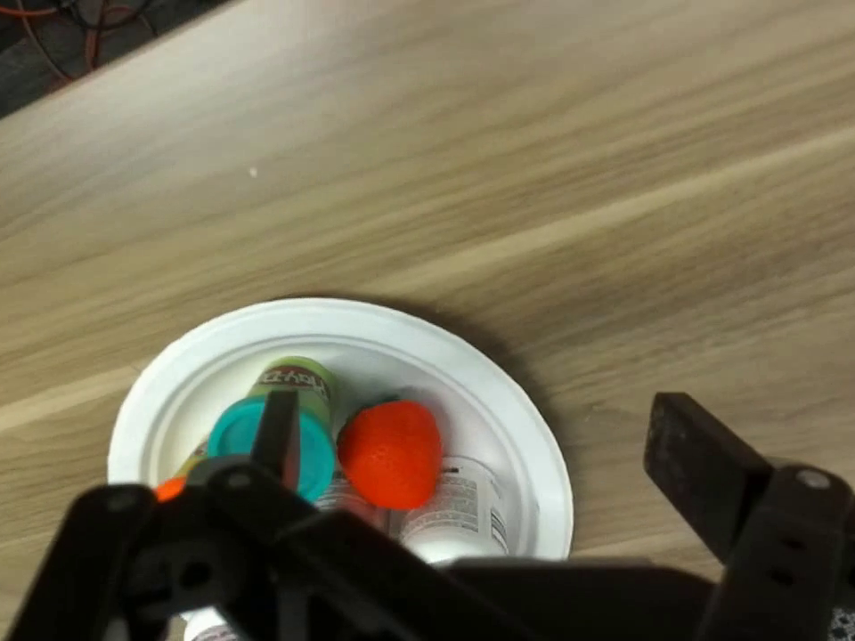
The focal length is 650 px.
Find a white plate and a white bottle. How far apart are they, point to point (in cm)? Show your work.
White plate: pixel (387, 352), depth ≈ 28.1 cm
White bottle: pixel (451, 531), depth ≈ 25.5 cm
Gap in the image plane ≈ 7.2 cm
Depth gap = 28.1 - 25.5 = 2.6 cm
Distance = √(gap in the image plane² + depth gap²) = √(7.2² + 2.6²) = 7.7 cm
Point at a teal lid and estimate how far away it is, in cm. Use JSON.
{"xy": [237, 425], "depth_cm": 24.8}
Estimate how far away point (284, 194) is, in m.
0.272
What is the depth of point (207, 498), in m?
0.111
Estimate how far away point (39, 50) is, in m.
1.339
